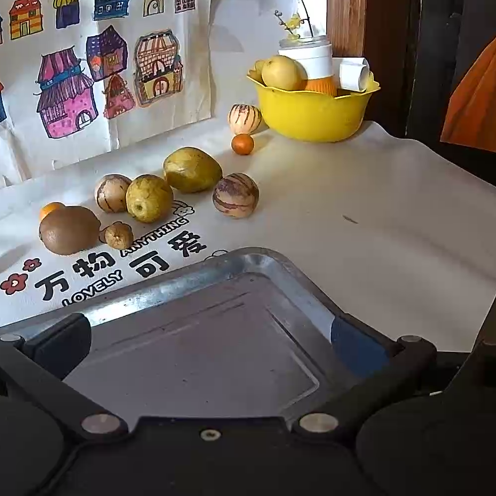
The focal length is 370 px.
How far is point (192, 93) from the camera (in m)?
0.552
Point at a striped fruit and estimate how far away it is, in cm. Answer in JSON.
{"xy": [245, 118], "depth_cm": 57.0}
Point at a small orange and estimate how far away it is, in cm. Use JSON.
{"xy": [243, 144], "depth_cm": 53.1}
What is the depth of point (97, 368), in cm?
26.7
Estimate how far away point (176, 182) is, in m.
0.449
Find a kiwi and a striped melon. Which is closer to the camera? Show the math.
Kiwi: at (69, 230), depth ≈ 35.7 cm
Striped melon: at (112, 193), depth ≈ 42.1 cm
Depths: 35.7 < 42.1
Closer: kiwi
